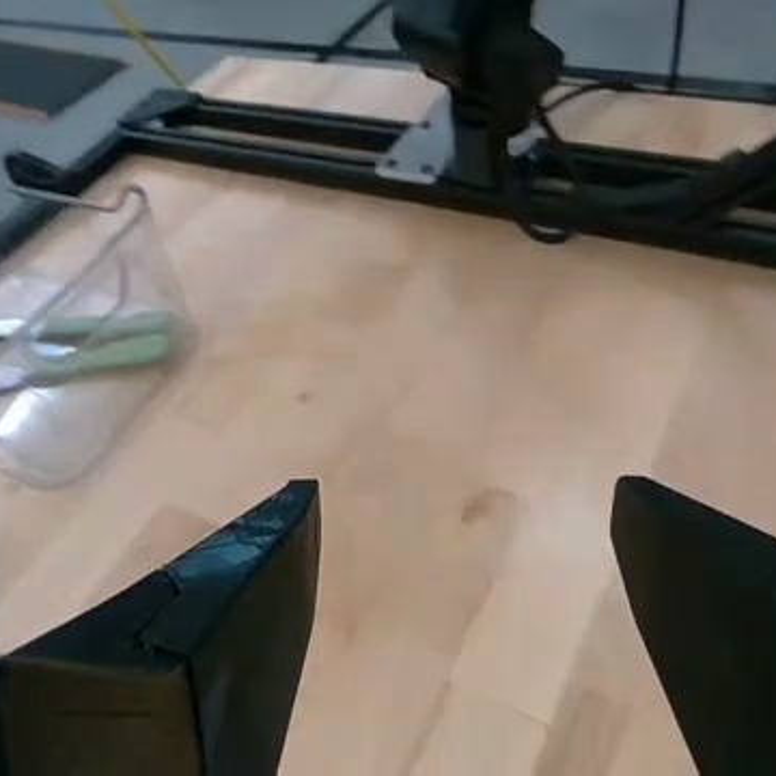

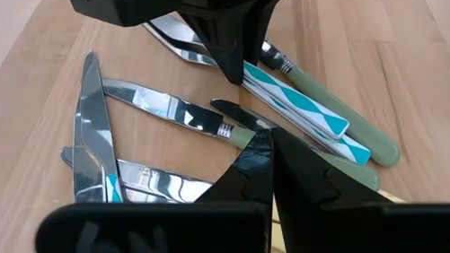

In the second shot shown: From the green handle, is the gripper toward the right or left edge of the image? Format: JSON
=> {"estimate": "left"}
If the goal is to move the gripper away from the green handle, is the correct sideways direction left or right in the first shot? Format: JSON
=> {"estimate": "right"}
